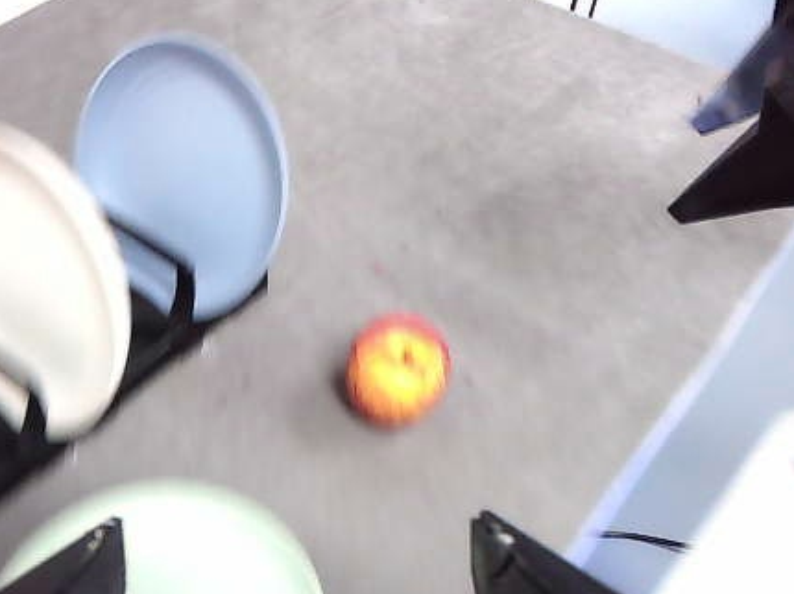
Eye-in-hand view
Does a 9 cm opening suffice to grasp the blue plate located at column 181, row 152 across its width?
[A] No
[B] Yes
[A] No
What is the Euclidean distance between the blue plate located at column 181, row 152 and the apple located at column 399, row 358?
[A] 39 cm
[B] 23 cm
[B] 23 cm
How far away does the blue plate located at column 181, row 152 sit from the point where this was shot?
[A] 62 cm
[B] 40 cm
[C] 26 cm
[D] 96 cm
[A] 62 cm
